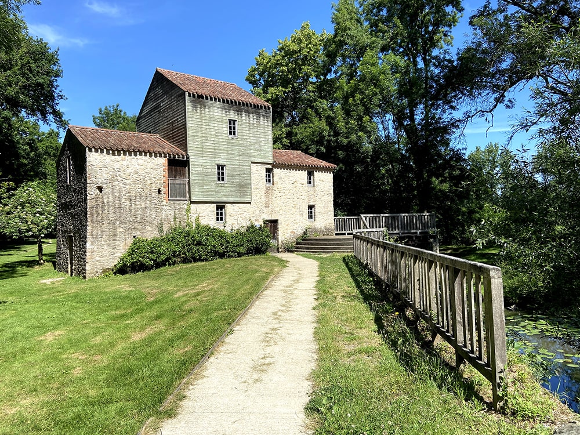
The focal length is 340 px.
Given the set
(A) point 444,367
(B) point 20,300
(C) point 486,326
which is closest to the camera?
(C) point 486,326

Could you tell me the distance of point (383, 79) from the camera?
24.8 metres

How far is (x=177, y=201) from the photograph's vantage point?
18.0m

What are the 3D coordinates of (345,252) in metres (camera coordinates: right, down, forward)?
(3.19, 2.02, 19.34)

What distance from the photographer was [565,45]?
24.5 ft

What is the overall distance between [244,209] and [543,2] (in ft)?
54.2

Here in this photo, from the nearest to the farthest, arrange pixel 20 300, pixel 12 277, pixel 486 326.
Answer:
pixel 486 326, pixel 20 300, pixel 12 277

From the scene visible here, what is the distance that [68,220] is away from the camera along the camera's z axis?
714 inches

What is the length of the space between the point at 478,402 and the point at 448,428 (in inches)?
24.2

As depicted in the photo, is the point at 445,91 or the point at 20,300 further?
the point at 445,91

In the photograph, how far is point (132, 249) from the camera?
16234 mm

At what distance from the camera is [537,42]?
910cm

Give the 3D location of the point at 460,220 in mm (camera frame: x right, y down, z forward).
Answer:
(13598, 208, 26828)

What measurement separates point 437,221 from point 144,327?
82.9 ft

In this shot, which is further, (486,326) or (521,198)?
(521,198)

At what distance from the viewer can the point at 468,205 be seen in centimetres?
2422

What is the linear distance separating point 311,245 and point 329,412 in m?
18.2

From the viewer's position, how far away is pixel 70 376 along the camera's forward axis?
4.93 meters

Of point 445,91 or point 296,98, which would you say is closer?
point 445,91

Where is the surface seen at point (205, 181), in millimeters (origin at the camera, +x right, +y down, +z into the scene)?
(-4774, -2018, 19000)

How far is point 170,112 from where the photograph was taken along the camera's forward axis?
19.7m

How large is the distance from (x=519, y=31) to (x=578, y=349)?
9812mm

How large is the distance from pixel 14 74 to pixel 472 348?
35136 mm
